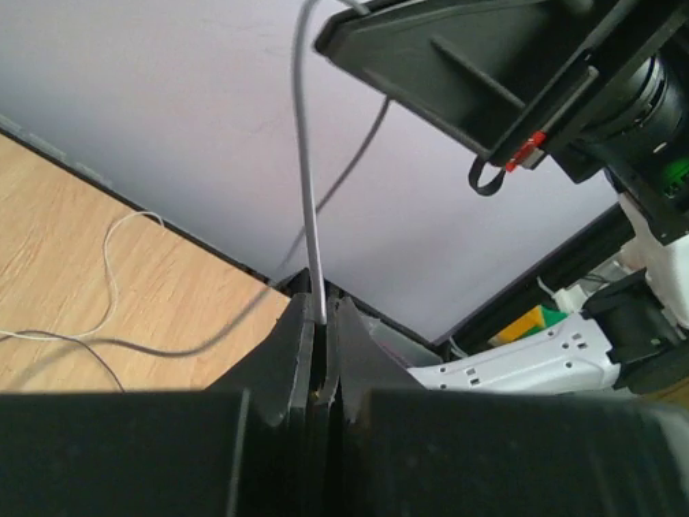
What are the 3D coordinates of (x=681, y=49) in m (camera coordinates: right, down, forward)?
(0.150, -0.093, 0.243)

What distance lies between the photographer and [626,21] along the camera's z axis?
0.195m

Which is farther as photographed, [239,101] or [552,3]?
[239,101]

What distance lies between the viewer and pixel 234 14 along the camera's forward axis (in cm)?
58.5

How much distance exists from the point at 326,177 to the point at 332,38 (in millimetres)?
556

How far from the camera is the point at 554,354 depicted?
0.501 m

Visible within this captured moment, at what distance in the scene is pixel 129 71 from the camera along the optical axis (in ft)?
2.042

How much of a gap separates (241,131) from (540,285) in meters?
0.489

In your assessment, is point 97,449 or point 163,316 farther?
point 163,316

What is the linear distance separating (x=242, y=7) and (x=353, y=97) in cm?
16.3

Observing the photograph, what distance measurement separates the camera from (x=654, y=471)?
0.033 metres

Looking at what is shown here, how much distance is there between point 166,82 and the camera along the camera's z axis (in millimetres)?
632

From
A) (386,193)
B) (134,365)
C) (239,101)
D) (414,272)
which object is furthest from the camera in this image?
(414,272)

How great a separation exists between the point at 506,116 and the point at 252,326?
51.7 centimetres

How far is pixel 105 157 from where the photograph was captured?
694 mm

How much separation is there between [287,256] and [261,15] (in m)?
0.340

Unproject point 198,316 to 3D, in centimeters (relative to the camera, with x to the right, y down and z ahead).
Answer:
(-17.2, 6.7, 62.1)

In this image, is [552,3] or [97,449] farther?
[552,3]

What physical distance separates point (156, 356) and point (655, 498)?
1.852 feet

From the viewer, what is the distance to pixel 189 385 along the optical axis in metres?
0.553

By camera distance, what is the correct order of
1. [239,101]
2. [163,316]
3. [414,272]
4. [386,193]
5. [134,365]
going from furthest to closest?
[414,272], [386,193], [239,101], [163,316], [134,365]

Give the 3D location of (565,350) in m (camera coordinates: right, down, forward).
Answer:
(0.200, 0.084, 0.500)

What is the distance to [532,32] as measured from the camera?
0.187 m
